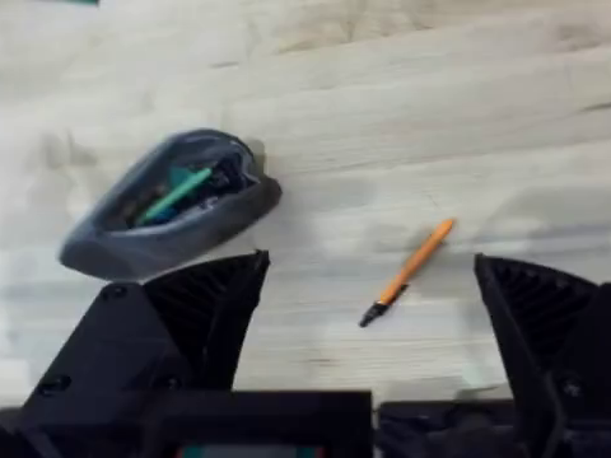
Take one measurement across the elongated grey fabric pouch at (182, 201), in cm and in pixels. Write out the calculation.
Physical size ≈ 22.0 cm
Edges: (87, 273), (250, 151)
Size in the image = √((250 − 87)² + (273 − 151)²) = 204 px
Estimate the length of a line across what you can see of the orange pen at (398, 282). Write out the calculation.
Physical size ≈ 14.1 cm
Edges: (364, 326), (449, 219)
Size in the image = √((449 − 364)² + (326 − 219)²) = 137 px
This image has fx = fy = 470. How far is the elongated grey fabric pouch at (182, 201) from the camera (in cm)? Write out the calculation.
Depth = focal length × physical size / size in the image = 470 × 22.0 / 204 = 50.7 cm
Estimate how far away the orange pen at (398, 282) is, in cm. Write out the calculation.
Depth = focal length × physical size / size in the image = 470 × 14.1 / 137 = 48.4 cm
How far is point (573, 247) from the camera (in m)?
0.449
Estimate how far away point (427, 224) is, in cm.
47.9
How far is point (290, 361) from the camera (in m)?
0.510
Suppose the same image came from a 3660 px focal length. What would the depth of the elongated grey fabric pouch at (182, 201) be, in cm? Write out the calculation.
Depth = focal length × physical size / size in the image = 3660 × 22.0 / 204 = 394.7 cm
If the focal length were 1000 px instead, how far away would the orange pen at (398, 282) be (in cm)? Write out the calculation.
Depth = focal length × physical size / size in the image = 1000 × 14.1 / 137 = 102.9 cm
